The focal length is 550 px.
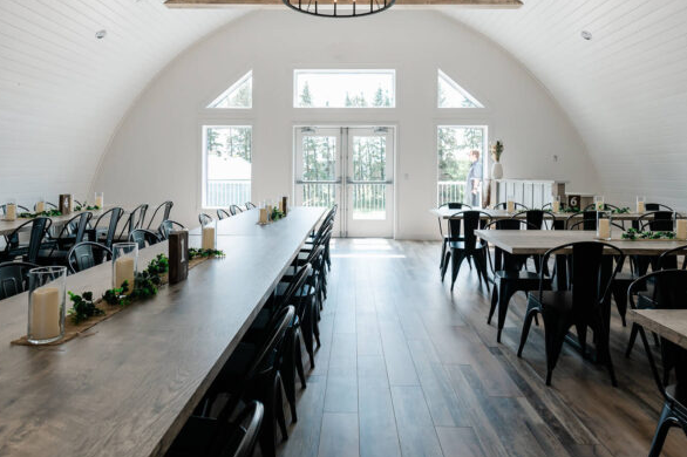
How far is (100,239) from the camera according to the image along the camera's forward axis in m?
6.95

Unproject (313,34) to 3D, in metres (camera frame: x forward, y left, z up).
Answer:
(9.19, 0.49, 3.27)

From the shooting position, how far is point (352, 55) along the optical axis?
9200 millimetres

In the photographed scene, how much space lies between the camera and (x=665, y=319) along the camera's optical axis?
1735mm

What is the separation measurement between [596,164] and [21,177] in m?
8.68

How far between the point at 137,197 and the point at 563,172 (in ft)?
23.7

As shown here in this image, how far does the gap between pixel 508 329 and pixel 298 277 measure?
7.38ft

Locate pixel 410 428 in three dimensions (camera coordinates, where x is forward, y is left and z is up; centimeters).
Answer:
(254, -31, -91)

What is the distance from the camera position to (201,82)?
9.24m

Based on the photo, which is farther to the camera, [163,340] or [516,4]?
[516,4]

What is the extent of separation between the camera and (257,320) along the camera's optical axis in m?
2.90

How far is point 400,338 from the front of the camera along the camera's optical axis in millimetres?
3910

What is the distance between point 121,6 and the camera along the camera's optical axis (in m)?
6.50

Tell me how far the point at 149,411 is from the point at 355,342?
2831 millimetres

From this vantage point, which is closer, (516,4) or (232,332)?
(232,332)

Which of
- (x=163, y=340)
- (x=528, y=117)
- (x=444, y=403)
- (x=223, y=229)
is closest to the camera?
(x=163, y=340)

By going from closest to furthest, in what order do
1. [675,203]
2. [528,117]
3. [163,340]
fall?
[163,340] → [675,203] → [528,117]

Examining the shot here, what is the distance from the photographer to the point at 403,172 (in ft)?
30.5

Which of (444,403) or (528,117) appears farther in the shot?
(528,117)

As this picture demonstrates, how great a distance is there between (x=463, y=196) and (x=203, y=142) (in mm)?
4531

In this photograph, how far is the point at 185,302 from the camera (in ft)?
6.42

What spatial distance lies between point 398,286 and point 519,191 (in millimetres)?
3648

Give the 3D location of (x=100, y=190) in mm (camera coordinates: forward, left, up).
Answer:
(9452, 4122, 654)
